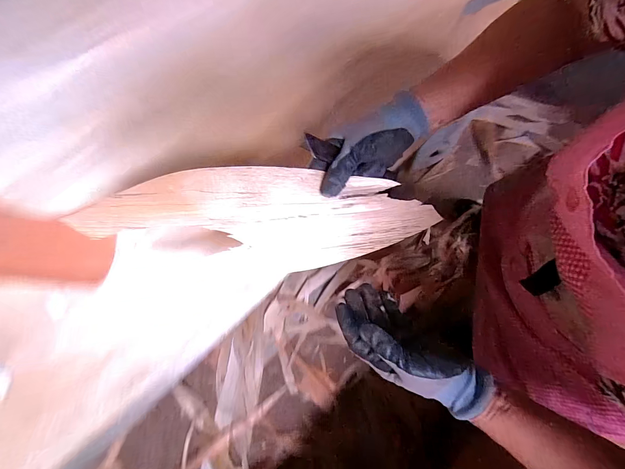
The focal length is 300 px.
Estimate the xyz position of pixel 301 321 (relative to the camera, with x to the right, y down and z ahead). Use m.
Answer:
(-0.040, 0.325, 1.105)

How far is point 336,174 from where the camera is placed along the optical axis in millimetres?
329

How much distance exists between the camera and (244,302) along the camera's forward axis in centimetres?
41.3

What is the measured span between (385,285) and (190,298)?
810 millimetres

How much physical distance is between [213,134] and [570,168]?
18.00 inches

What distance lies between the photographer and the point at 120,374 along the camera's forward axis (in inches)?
14.71

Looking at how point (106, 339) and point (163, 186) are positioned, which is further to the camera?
point (106, 339)

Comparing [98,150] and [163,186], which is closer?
[163,186]

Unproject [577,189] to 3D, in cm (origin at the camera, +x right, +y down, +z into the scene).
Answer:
(19.3, -3.3, 21.6)

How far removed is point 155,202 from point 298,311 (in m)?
0.87

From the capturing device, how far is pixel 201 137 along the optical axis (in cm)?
48.3

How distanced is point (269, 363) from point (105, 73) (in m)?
0.93

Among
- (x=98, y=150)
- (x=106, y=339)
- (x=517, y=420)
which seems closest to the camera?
(x=517, y=420)

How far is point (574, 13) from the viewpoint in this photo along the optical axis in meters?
0.28

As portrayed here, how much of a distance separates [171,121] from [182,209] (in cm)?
24.7

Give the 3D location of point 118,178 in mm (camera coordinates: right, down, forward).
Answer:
(-304, -88, 464)

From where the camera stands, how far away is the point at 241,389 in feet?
3.33

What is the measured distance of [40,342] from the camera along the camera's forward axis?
15.06 inches

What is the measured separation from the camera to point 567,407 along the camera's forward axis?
0.41 metres

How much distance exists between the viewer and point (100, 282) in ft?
1.32

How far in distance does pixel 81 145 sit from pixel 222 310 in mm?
363

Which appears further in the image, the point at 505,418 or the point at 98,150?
the point at 98,150

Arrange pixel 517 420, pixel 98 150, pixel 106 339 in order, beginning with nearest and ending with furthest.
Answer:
pixel 517 420 → pixel 106 339 → pixel 98 150
